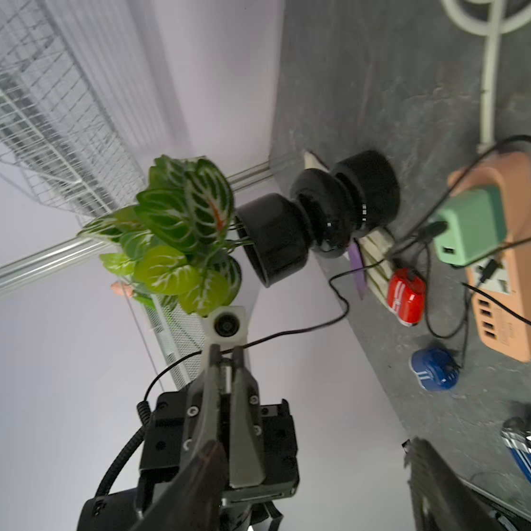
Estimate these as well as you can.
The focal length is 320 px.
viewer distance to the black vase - 34 cm
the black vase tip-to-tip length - 18 cm
